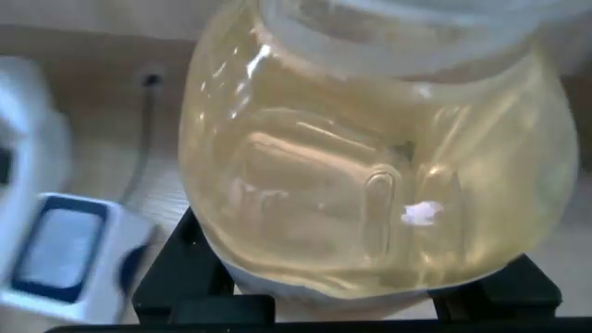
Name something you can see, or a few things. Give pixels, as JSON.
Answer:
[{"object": "scanner", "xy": [66, 250]}]

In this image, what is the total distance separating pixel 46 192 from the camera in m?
0.341

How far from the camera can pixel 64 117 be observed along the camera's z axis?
0.382m

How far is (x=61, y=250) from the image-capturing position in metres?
0.307
